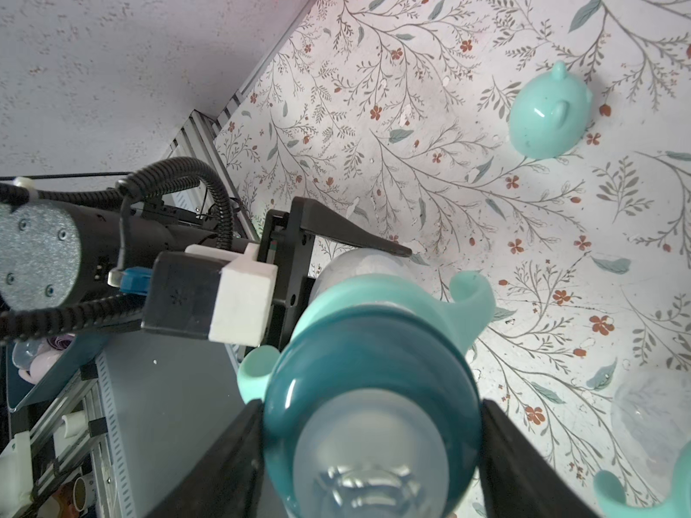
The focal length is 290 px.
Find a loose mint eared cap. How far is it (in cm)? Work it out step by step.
Position in the image: (550, 112)
Edges: (521, 89), (577, 142)
Apparent size = √((577 - 521)² + (142 - 89)²) = 77 px
Real size ≈ 6.8 cm
Distance = focal length × real size / apparent size = 290 × 6.8 / 77 = 25.6 cm
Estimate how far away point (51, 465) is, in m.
0.629
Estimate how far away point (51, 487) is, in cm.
63.3
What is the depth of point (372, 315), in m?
0.082
